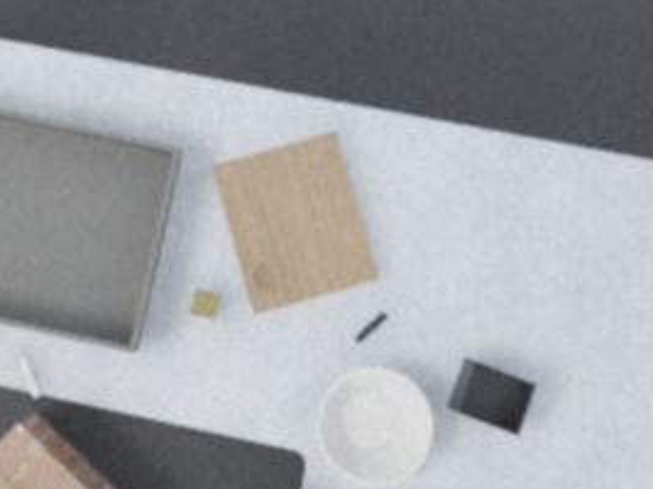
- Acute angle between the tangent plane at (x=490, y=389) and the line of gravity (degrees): 90
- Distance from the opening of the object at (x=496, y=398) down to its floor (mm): 46
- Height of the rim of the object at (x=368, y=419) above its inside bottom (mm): 38
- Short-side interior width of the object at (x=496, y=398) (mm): 50
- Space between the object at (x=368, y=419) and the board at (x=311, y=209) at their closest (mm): 83
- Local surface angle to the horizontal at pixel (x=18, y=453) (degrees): 0
